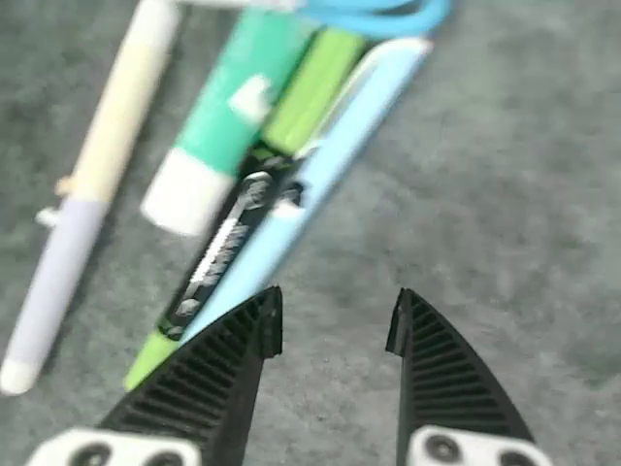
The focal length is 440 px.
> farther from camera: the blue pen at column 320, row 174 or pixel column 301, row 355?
It's pixel column 301, row 355.
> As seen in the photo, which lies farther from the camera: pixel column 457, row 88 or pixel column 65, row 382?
That would be pixel column 65, row 382.
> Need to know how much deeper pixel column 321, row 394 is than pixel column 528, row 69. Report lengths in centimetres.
Something like 2.4 centimetres.
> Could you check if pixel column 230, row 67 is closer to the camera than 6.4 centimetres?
Nope.
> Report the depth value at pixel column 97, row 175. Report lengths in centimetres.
Estimated at 13.2 centimetres.
